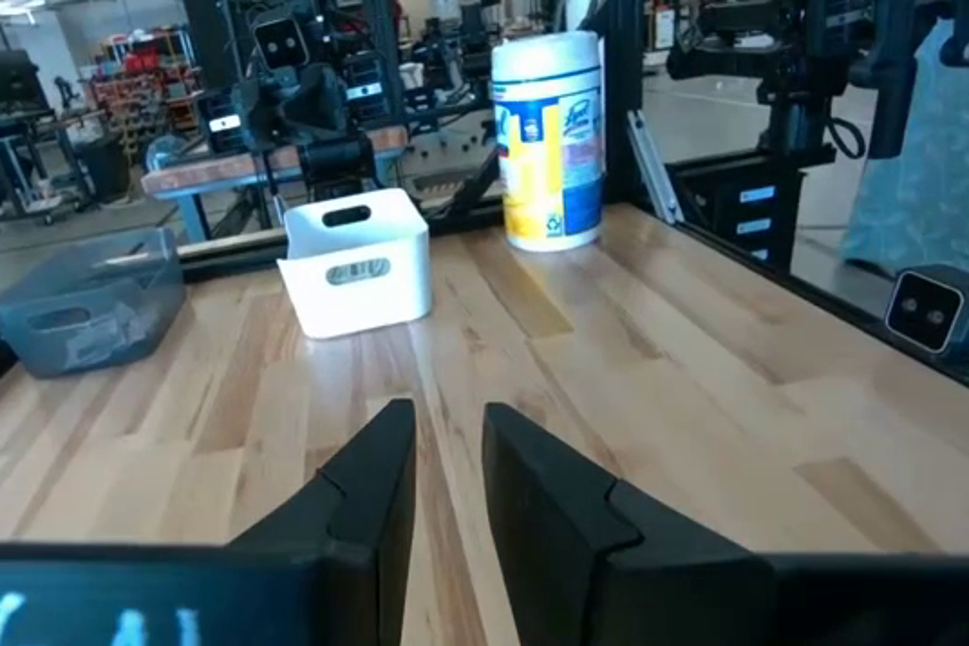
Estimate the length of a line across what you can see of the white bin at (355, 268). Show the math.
Real size ≈ 12.9 cm
Edges: (283, 278), (427, 250)
Size in pixels = sqrt((427 - 283)^2 + (278 - 250)^2) = 147 px
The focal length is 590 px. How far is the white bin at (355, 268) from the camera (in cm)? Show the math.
Distance from the camera = focal length * real size / size in pixels = 590 * 12.9 / 147 = 51.8 cm
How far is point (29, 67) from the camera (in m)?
4.446
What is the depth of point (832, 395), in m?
0.358
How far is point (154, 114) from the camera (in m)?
4.742
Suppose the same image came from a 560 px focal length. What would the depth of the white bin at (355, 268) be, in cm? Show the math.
Distance from the camera = focal length * real size / size in pixels = 560 * 12.9 / 147 = 49.1 cm
